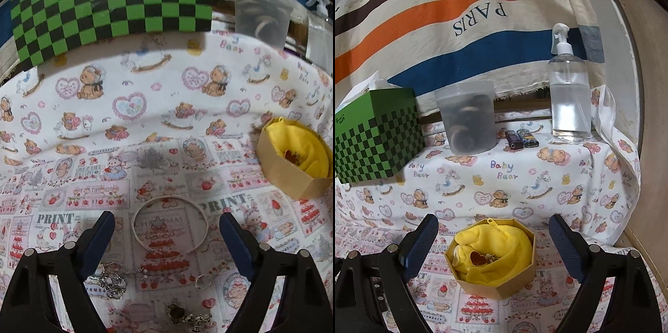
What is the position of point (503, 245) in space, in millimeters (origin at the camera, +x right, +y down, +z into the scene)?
(4, 115, 210)

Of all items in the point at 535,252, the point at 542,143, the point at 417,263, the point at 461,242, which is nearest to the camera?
the point at 417,263

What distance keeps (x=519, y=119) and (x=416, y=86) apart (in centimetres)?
22.5

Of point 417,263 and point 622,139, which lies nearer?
point 417,263

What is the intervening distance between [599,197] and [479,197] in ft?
0.713

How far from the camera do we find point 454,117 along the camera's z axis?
0.209 meters

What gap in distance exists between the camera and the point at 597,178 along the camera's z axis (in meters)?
0.211

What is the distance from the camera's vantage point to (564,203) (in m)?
0.246

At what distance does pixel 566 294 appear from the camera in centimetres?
13.8

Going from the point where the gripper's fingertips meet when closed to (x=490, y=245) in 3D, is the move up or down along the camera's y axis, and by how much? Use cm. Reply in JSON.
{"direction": "down", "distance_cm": 7.5}

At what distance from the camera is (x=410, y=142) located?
249mm

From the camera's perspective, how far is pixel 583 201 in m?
0.247

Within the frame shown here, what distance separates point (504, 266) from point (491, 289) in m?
0.044

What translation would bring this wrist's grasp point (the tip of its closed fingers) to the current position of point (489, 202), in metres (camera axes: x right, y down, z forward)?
(-0.014, 0.015, 0.117)

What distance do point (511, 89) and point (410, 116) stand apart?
0.192 meters

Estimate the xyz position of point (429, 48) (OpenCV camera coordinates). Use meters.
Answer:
(-0.131, -0.225, 0.211)

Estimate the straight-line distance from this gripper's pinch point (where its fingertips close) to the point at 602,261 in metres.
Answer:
0.092

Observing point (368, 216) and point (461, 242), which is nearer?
point (461, 242)

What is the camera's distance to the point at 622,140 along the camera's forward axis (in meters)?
0.218

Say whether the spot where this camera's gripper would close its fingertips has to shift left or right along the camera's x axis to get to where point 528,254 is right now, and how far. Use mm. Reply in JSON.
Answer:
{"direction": "right", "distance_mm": 41}

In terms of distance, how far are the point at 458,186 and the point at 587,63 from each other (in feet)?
0.975

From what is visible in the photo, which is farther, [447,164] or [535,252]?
[447,164]

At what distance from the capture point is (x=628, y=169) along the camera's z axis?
224 mm

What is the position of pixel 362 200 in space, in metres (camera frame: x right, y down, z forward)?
(-0.297, 0.070, 0.232)

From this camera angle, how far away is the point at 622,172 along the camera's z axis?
227 millimetres

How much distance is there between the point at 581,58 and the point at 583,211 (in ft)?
0.895

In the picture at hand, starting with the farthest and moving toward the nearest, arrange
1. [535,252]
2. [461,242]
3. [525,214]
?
[525,214]
[461,242]
[535,252]
